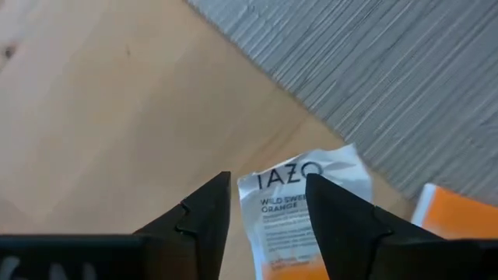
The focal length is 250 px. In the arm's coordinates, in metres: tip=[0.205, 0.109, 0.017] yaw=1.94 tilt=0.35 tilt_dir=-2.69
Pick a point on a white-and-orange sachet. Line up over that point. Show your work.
White-and-orange sachet: pixel (300, 210)
Spot straight below the gripper: (272, 180)
Offset right in the image ≈ 0.014 m
Offset up in the image ≈ -0.015 m
Image right, in the arm's axes = (cos(yaw), sin(yaw)) = (cos(1.94), sin(1.94)) = (-0.361, 0.933)
Image up, in the arm's axes = (-sin(yaw), cos(yaw)) = (-0.933, -0.361)
Move = offset right × image right + offset up × image up = 0.014 × (-0.361, 0.933) + (-0.015) × (-0.933, -0.361) = (0.009, 0.018) m
Goal = tip + move = (0.205, 0.109) + (0.009, 0.018) = (0.214, 0.127) m
Length of the move = √(0.009² + 0.018²) = 0.02012 m
Lined up before moving (within 0.02 m)? 0.02012 ≥ 0.02, so no
